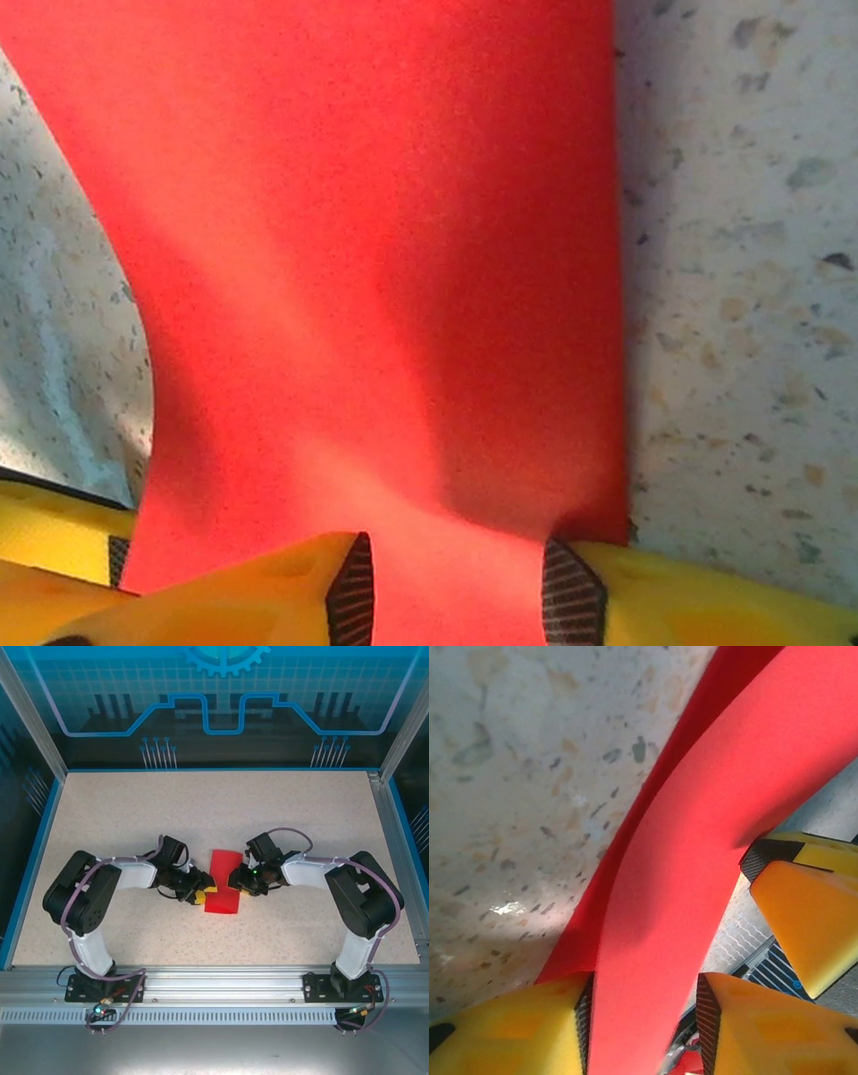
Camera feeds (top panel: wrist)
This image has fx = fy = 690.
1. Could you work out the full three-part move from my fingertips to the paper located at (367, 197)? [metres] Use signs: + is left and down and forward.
0.013, -0.047, 0.015
